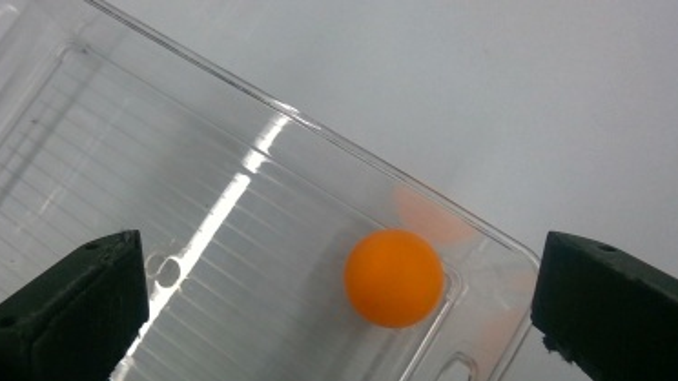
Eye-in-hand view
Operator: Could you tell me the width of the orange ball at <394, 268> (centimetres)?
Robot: 3.9 cm
